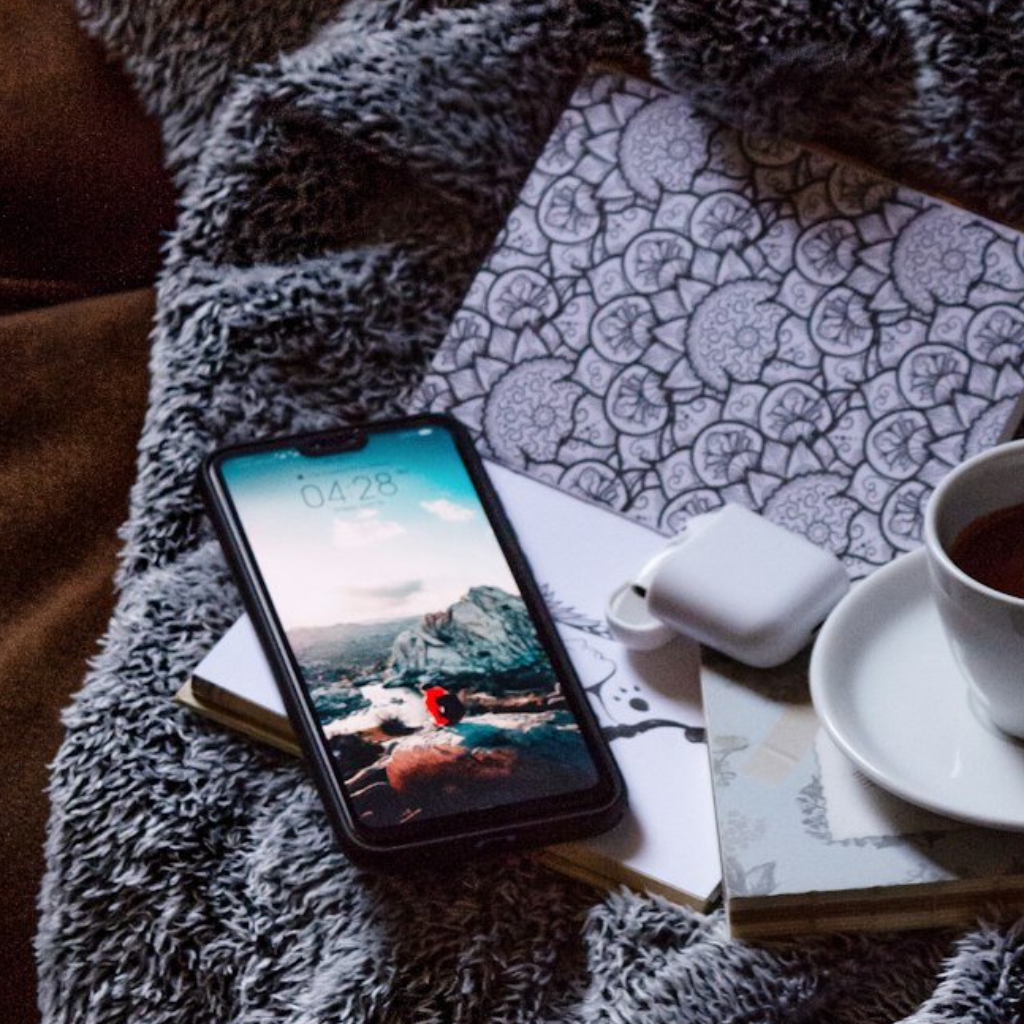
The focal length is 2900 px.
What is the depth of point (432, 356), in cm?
95.6
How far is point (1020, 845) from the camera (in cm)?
79.4
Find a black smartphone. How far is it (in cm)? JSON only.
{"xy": [409, 640], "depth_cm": 86.4}
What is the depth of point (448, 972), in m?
0.817
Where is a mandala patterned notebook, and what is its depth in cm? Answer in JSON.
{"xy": [744, 328], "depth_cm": 93.0}
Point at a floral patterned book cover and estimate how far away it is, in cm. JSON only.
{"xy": [1001, 874], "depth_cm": 79.1}
